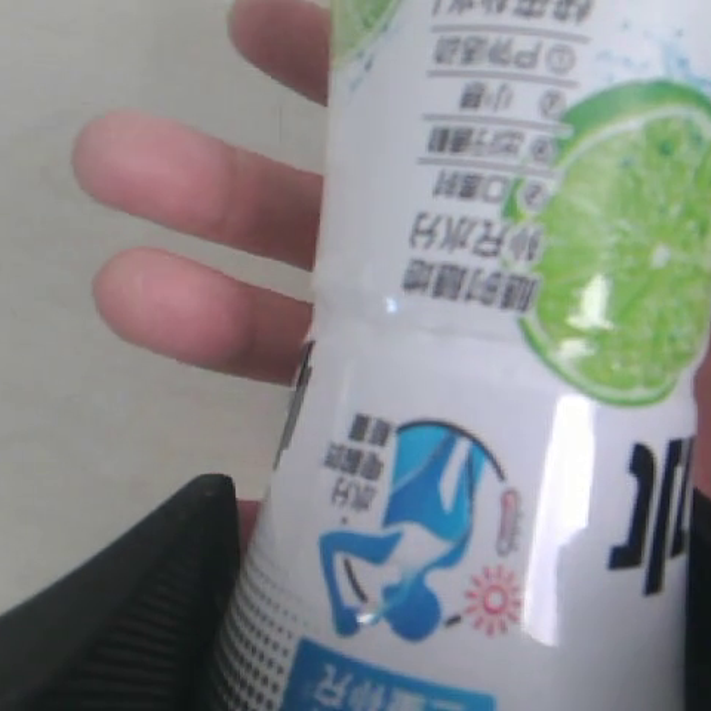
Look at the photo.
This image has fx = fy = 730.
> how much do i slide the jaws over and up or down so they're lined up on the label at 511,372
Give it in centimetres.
right 0.8 centimeters / up 4.1 centimeters
